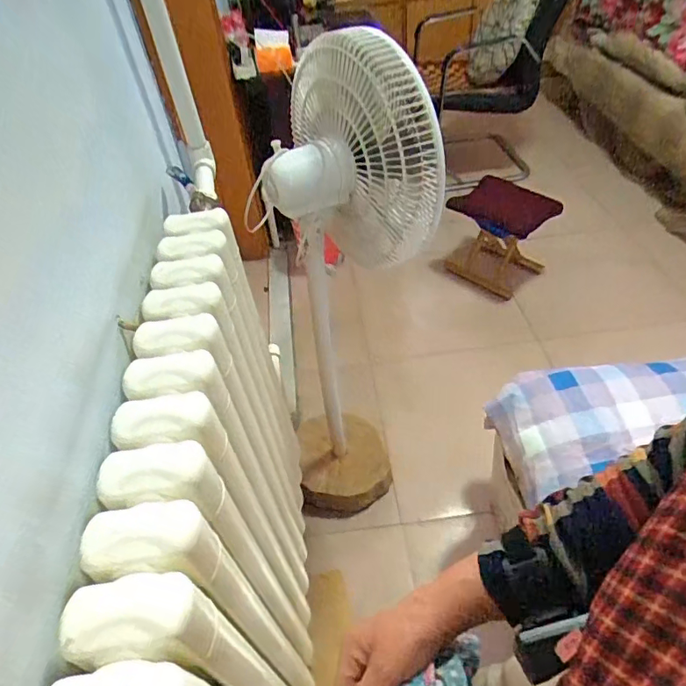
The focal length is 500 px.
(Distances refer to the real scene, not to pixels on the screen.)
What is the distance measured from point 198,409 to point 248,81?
1429 millimetres

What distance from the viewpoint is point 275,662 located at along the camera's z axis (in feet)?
2.141

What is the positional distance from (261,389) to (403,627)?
0.488 m

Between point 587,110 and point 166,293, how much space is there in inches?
83.71

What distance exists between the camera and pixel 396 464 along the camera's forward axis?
1565 mm

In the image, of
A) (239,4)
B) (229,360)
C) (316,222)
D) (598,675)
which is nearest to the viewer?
(598,675)

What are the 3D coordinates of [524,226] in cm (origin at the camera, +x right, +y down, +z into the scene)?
(72.7, -46.7, 202.4)

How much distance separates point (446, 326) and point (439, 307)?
0.358ft

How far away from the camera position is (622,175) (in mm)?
2195

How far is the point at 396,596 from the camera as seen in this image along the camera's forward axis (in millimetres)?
1247

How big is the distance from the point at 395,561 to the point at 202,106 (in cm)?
162.0

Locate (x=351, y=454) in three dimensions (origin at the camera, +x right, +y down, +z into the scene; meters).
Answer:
(0.025, 0.333, 1.500)

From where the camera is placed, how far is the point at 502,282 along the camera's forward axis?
2036 millimetres

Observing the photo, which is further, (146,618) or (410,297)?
(410,297)

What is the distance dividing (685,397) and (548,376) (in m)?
0.239

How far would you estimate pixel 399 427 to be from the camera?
1.600 metres

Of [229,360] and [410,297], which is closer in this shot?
[229,360]

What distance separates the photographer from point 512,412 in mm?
1025

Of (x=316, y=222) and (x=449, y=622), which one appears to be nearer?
(x=449, y=622)

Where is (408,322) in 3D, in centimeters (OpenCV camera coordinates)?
(21.4, -6.7, 165.1)

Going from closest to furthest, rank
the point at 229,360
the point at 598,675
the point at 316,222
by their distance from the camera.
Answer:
the point at 598,675
the point at 229,360
the point at 316,222

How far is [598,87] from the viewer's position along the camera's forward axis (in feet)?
6.787

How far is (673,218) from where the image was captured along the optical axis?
2138mm
